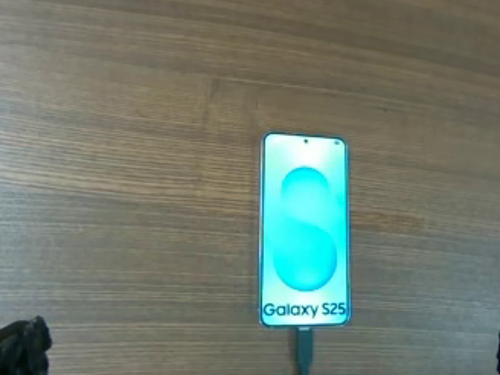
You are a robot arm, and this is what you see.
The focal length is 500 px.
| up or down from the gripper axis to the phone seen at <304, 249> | down |
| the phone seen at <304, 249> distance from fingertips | 283 mm |
